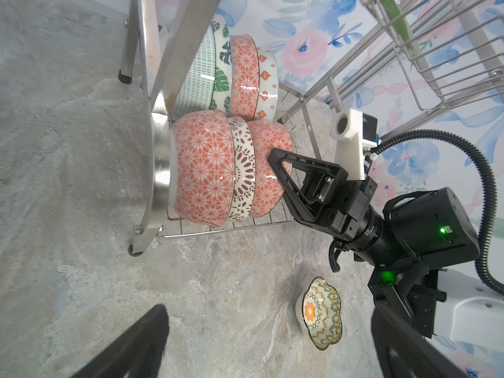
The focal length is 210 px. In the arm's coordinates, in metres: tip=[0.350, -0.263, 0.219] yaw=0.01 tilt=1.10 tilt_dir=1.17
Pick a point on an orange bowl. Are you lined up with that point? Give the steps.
Orange bowl: pixel (266, 176)
Going straight down, the gripper lands at: (157, 317)
Offset right in the image ≈ 0.046 m
Offset up in the image ≈ 0.120 m
Image right, in the arm's axes = (cos(yaw), sin(yaw)) = (cos(0.01), sin(0.01)) = (1.000, 0.010)
Image up, in the arm's axes = (-sin(yaw), cos(yaw)) = (-0.010, 1.000)
Move = offset right × image right + offset up × image up = 0.046 × (1.000, 0.010) + 0.120 × (-0.010, 1.000) = (0.045, 0.120) m
New position = tip + move = (0.350, -0.263) + (0.045, 0.120) = (0.395, -0.143) m
Length of the move = √(0.045² + 0.120²) = 0.128 m
Lined up (within 0.02 m)? 0.128 ≥ 0.02, so no
